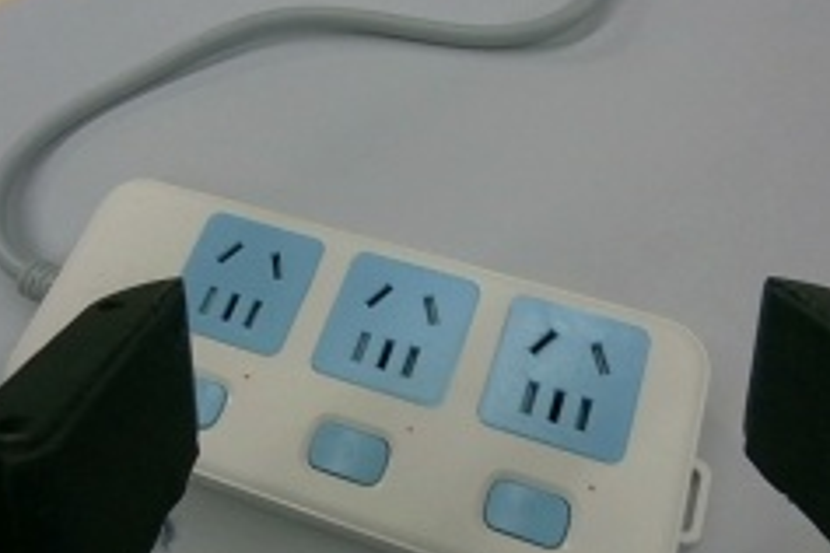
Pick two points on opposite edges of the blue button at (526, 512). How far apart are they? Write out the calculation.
True span ≈ 1.7 cm
Endpoints: (489, 500), (565, 526)
Apparent span = √((565 − 489)² + (526 − 500)²) = 80 px
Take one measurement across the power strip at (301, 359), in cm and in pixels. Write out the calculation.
True span ≈ 17.5 cm
Endpoints: (60, 279), (705, 494)
Apparent span = √((705 − 60)² + (494 − 279)²) = 680 px
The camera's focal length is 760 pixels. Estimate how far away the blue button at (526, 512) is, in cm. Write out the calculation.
Depth = focal length × true span ÷ apparent span = 760 × 1.7 ÷ 80 = 16.1 cm
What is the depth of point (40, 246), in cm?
24.1
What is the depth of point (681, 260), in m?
0.22
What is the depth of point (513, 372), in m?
0.18
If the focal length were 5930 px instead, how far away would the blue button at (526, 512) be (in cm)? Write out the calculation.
Depth = focal length × true span ÷ apparent span = 5930 × 1.7 ÷ 80 = 126.0 cm
